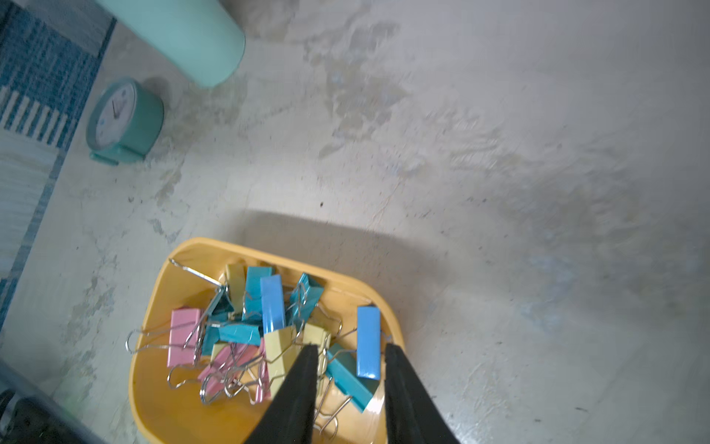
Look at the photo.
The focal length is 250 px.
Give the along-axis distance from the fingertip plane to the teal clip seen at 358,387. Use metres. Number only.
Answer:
0.065
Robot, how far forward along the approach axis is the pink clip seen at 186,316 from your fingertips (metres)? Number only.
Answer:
0.123
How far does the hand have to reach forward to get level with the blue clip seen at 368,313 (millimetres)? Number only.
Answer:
80
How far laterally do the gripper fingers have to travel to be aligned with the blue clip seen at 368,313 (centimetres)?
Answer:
1.2 right
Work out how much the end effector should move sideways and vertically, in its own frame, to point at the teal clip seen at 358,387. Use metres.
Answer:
0.006 right, 0.121 down
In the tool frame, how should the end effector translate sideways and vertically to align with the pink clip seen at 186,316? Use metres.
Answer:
0.170 left, 0.109 down
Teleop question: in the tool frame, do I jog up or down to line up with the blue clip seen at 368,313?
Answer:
down
